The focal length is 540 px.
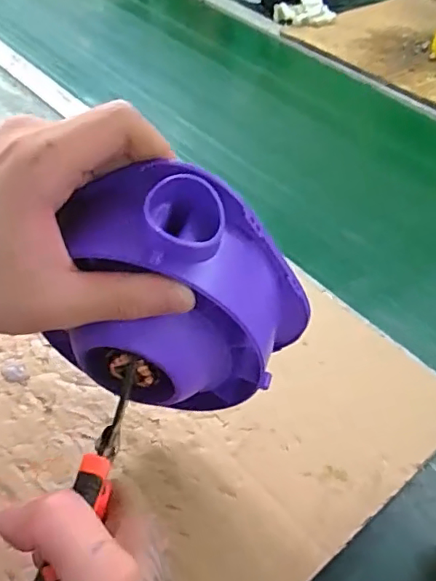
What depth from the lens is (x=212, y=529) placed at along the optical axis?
31.8 centimetres

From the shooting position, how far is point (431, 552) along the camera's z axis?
1.086 ft

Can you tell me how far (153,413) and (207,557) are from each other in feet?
0.362

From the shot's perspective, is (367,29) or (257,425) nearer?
(257,425)

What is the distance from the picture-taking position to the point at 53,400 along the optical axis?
38.0 centimetres

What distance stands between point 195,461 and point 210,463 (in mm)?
11

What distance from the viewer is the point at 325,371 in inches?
16.62

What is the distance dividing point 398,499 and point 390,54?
817 millimetres

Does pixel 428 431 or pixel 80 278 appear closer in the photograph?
pixel 80 278

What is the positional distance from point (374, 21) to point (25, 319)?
3.404ft

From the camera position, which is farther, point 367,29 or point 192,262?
point 367,29

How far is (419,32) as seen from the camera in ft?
3.430

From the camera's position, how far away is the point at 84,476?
212 mm

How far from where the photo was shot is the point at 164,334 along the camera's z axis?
0.251m

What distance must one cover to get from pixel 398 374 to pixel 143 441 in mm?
213

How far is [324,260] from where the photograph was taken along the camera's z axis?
580mm

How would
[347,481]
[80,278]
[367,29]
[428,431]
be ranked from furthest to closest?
[367,29] → [428,431] → [347,481] → [80,278]

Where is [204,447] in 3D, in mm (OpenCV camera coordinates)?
(-9, 112, 360)

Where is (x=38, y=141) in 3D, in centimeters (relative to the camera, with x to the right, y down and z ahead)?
(-7.4, -5.8, 22.8)

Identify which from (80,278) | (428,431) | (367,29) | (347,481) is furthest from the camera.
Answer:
(367,29)

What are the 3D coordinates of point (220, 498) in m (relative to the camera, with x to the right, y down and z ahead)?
(0.001, 0.138, 0.333)

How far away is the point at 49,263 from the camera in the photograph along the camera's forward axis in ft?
0.764

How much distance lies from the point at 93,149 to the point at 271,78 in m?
0.698
